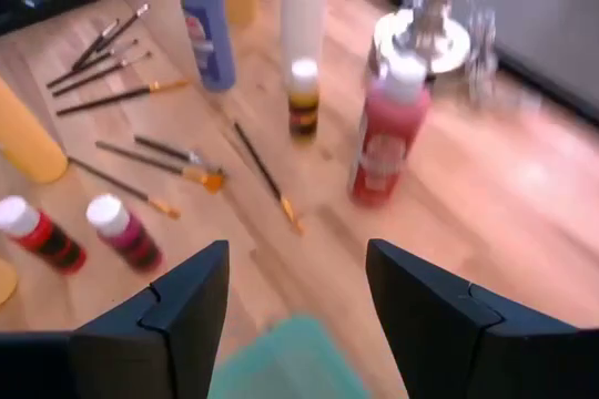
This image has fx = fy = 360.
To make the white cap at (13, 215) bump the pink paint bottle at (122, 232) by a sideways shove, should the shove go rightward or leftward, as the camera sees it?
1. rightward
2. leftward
1
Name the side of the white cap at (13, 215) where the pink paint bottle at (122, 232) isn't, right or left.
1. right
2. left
2
